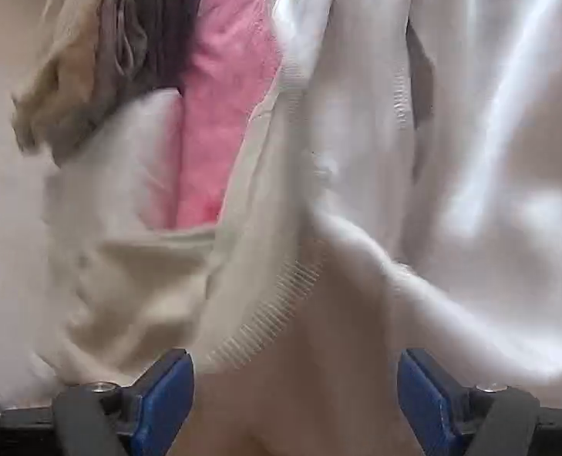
larger camera distance the spot at [550, 68] or the spot at [430, 35] = The spot at [430, 35]
the spot at [76, 303] / the spot at [161, 328] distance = 4.5 inches
viewer distance to the spot at [161, 328] = 17.5 inches
